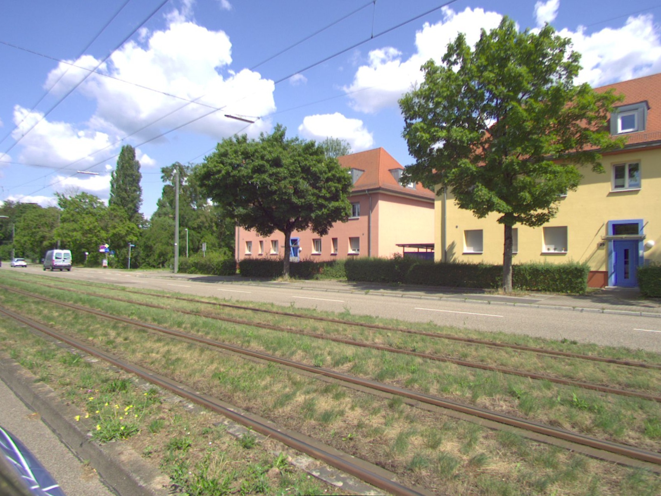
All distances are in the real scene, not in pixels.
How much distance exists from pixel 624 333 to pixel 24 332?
1169cm

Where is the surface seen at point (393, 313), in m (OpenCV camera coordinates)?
(1.81, 1.79, 11.61)

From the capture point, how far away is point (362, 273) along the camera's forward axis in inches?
995

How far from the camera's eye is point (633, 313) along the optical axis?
12.4m

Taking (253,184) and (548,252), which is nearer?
(548,252)

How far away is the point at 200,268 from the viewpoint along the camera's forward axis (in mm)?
38832

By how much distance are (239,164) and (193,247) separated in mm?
42209

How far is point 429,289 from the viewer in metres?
21.5

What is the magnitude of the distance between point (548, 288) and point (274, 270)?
62.7 feet

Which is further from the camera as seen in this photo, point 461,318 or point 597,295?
point 597,295

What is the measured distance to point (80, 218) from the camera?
69.9 meters

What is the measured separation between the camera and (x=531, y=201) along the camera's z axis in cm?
1639

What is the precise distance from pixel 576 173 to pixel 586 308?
216 inches

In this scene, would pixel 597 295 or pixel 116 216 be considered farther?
pixel 116 216

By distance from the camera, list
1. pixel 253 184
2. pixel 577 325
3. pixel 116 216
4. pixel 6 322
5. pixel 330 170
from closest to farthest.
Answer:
pixel 6 322
pixel 577 325
pixel 330 170
pixel 253 184
pixel 116 216

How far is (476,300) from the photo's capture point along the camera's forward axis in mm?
15892

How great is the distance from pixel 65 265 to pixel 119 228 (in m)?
14.5

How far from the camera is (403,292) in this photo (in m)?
19.6

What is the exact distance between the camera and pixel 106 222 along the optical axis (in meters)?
65.2

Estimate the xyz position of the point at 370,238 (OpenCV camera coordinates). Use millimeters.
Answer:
(3207, -743, 32856)

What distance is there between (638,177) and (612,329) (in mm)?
14266

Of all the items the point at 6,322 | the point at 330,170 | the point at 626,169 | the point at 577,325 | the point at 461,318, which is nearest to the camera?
the point at 6,322

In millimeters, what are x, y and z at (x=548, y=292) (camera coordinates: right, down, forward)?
(9601, 1919, 17850)
